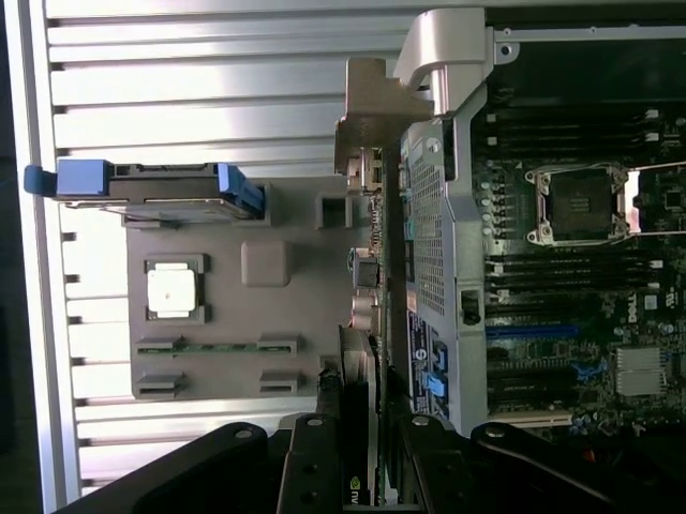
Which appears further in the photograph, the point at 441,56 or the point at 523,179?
the point at 523,179

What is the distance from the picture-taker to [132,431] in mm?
407

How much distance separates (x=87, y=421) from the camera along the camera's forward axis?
40.7cm

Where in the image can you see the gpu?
[364,269]

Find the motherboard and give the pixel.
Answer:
(579, 269)

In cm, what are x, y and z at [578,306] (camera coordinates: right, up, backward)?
(22.2, -4.2, -39.3)

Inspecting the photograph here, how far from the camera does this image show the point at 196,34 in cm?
39.6

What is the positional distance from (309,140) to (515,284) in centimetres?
23.5

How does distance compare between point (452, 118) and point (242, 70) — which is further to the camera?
point (242, 70)

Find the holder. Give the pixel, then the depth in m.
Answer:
(281, 341), 0.379 m

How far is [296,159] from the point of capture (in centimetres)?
40.2

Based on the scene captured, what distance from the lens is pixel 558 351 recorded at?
15.54 inches

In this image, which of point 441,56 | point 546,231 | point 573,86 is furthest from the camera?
point 546,231

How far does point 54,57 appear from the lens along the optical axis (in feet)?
1.29

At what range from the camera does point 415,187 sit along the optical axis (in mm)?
338

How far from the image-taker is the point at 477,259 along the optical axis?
23.8cm

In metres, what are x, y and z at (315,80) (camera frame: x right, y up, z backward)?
(-0.025, 0.172, -0.399)

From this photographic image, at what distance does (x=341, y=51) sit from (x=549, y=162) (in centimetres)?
22.0

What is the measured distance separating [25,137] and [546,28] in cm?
44.3

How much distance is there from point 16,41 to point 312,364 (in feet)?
1.35
